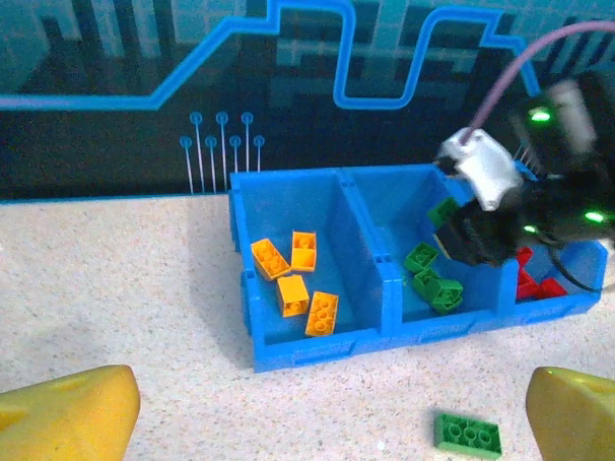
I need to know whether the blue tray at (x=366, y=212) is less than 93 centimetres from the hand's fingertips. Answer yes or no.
Yes

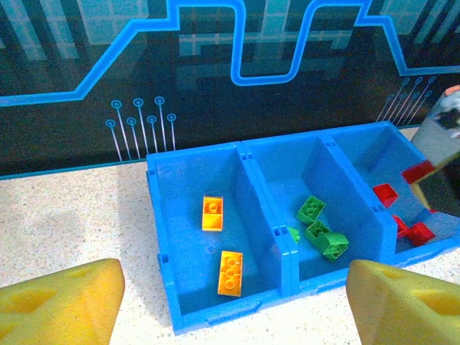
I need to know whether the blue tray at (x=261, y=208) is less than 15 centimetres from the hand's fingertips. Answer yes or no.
No

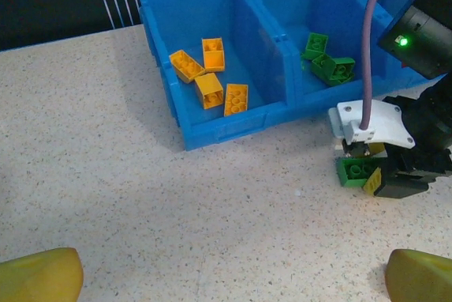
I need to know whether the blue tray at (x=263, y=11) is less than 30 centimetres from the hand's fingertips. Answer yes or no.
No

